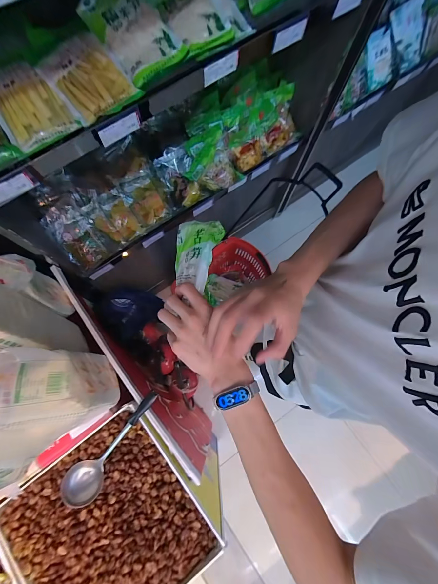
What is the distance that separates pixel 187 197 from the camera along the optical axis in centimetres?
98.9

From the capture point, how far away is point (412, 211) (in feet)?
0.893

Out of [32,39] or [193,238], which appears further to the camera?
[32,39]

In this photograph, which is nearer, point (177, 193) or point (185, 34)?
point (185, 34)

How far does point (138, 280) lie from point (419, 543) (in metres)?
1.284

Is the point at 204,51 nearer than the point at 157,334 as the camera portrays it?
Yes

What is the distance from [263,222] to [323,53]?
84.0cm

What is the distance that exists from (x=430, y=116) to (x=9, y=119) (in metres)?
0.708

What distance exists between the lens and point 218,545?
22.80 inches

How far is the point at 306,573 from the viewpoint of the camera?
25.3 centimetres

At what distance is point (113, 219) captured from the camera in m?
0.930

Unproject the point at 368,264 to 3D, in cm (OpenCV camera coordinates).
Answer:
(18.1, -3.2, 31.6)

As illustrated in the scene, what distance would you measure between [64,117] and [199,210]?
0.570 meters

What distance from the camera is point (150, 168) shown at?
3.304ft

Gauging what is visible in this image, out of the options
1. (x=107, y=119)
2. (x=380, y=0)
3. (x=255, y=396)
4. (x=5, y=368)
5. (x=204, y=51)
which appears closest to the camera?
(x=255, y=396)

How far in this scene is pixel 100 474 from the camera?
23.79 inches

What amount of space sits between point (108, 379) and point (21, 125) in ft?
1.890

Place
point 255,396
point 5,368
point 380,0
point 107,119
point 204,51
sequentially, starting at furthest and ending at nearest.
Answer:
point 380,0 > point 204,51 > point 107,119 > point 5,368 > point 255,396

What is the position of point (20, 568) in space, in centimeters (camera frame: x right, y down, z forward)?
(-45.5, 63.2, 53.2)

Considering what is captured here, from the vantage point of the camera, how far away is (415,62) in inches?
48.28

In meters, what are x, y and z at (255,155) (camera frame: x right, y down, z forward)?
(0.143, -0.544, 1.050)

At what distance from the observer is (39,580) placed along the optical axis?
534 millimetres

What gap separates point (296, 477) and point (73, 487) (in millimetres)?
574
